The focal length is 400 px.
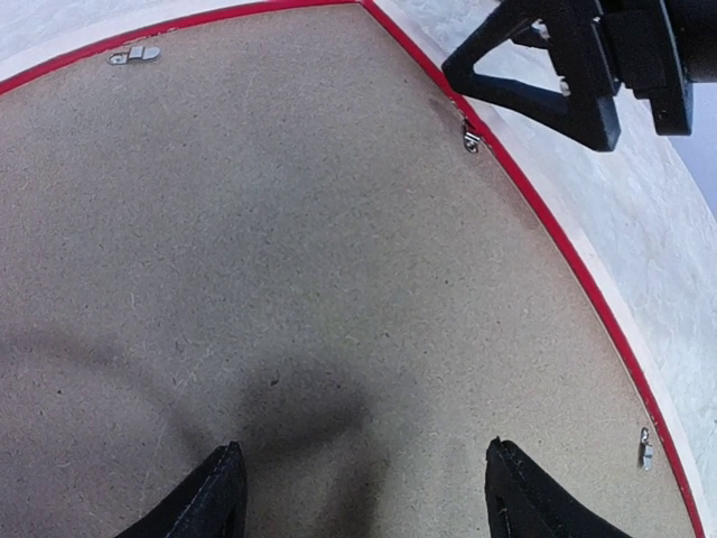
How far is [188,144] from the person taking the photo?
129 mm

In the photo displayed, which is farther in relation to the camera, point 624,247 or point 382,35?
point 624,247

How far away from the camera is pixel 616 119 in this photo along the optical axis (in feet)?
0.37

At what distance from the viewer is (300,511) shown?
0.330 ft

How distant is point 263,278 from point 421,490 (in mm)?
87

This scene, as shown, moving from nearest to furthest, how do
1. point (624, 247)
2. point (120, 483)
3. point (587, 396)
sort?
point (120, 483) → point (587, 396) → point (624, 247)

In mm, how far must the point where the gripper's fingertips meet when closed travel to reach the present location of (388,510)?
31

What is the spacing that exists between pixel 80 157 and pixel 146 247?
47 mm

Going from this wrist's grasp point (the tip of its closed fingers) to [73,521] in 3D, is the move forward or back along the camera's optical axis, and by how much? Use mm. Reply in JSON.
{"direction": "back", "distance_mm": 18}

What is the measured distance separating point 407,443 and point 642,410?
14.0 cm

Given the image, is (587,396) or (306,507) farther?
(587,396)

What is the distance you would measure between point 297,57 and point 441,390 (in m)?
0.15

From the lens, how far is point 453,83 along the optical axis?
0.521 feet

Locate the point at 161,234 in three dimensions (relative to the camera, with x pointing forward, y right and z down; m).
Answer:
(0.116, -0.063, -0.011)

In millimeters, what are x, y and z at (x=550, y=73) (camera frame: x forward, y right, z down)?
(273, 158, -162)

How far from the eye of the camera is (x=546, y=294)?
0.16m

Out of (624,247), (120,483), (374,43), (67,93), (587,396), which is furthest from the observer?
(624,247)

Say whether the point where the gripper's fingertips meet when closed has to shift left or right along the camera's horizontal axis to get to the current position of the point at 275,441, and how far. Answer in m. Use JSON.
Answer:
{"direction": "left", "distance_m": 0.026}

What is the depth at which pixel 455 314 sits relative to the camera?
0.14 m

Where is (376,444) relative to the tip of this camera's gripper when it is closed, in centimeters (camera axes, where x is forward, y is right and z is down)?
(2.2, 0.4, 0.4)

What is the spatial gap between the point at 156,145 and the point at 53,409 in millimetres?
95

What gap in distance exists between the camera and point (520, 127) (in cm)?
22.0

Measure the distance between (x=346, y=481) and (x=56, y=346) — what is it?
0.320ft

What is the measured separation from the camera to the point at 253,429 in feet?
0.35

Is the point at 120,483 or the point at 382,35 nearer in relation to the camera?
the point at 120,483

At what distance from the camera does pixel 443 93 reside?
18.8cm

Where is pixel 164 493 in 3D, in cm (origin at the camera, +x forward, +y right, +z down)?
(9.1, -5.6, 6.4)
